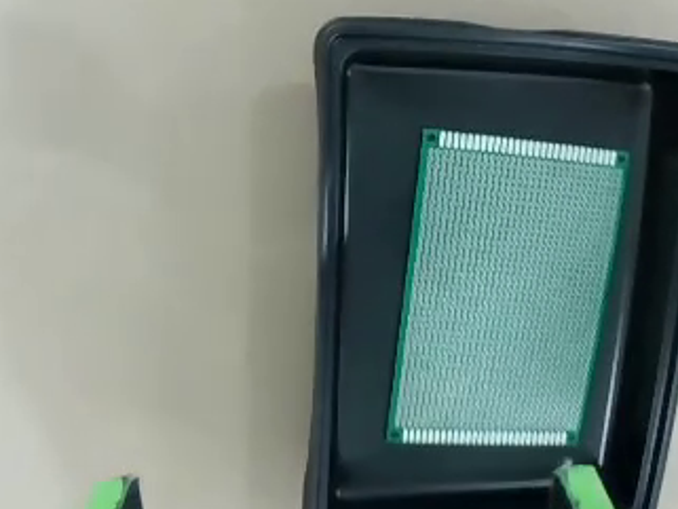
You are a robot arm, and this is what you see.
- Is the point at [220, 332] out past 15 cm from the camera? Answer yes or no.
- Yes.
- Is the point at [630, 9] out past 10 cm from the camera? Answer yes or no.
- Yes.
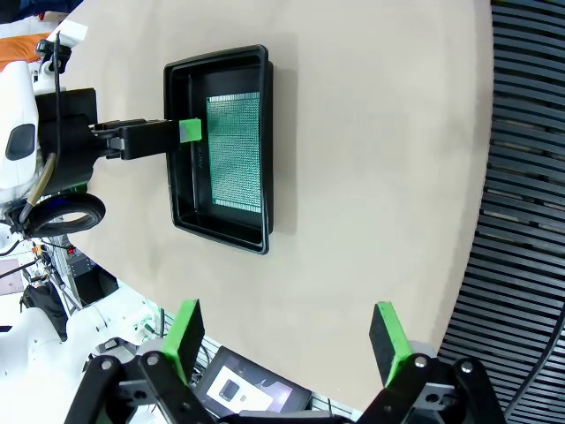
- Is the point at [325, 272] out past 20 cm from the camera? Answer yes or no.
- Yes.
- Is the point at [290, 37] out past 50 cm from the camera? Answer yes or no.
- No.
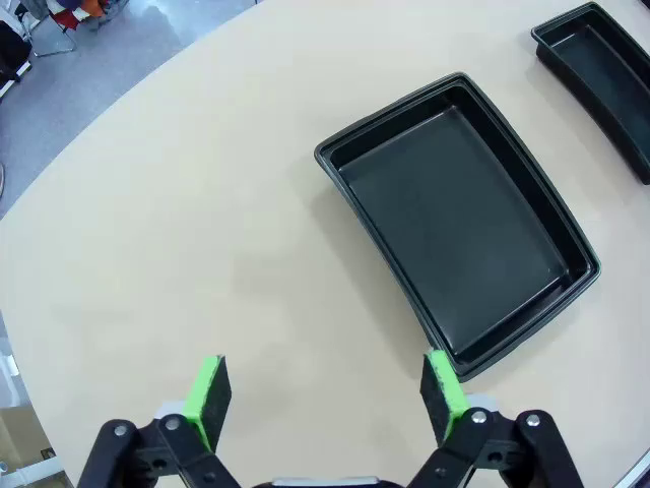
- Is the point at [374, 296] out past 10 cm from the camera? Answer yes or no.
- Yes.
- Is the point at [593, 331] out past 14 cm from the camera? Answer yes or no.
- Yes.
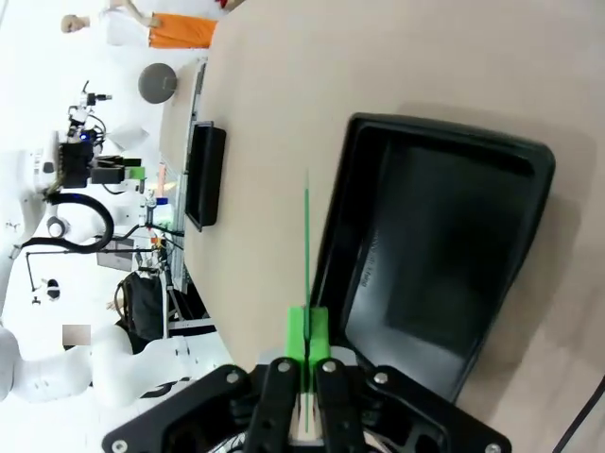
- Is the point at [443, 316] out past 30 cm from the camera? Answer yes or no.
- No.
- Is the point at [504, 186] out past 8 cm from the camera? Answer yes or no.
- Yes.
